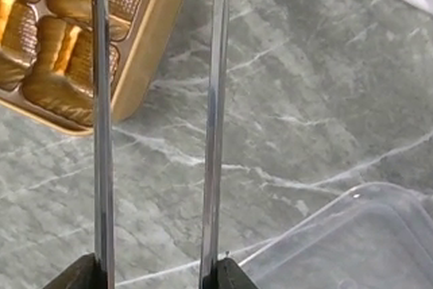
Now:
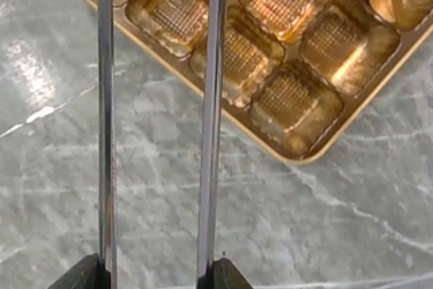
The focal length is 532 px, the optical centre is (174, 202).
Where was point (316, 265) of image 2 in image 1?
[198, 237]
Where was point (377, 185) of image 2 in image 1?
[234, 129]
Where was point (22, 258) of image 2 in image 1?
out of view
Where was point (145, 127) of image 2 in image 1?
out of view
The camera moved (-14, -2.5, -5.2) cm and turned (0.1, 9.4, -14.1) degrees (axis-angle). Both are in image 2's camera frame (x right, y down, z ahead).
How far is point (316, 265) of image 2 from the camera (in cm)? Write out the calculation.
Match in image 1: (198, 237)
Lens distortion: small
With the camera's turn undone = (198, 237) rotated by (-0.1, -9.4, 14.1) degrees = (102, 232)
Shift in x = 102 - 316 = -214 px
Pixels from centre = 102 - 174 = -72 px
Depth = (focal length * move right - pixels from centre * move ahead) / shift = (532 * (-14) - (-72) * (-5.2)) / (-214) = (-7448 - 374.4) / (-214) = -7822.4 / (-214) = 36.6 cm
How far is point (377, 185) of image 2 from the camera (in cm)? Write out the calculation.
Match in image 1: (234, 129)
Lens distortion: small
With the camera's turn undone = (234, 129) rotated by (-0.1, -9.4, 14.1) degrees = (163, 137)
Shift in x = 163 - 377 = -214 px
Pixels from centre = 163 - 174 = -11 px
Depth = (focal length * move right - pixels from centre * move ahead) / shift = (532 * (-14) - (-11) * (-5.2)) / (-214) = (-7448 - 57.2) / (-214) = -7505.2 / (-214) = 35.1 cm
